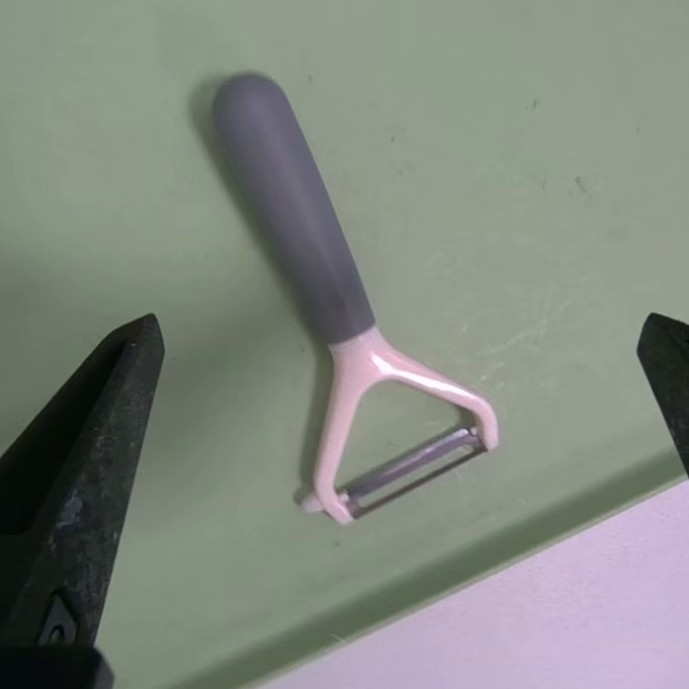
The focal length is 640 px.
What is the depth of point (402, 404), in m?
0.225
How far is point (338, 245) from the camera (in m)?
0.199
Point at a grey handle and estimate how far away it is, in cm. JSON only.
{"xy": [269, 154], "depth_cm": 18.9}
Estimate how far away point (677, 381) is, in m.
0.108
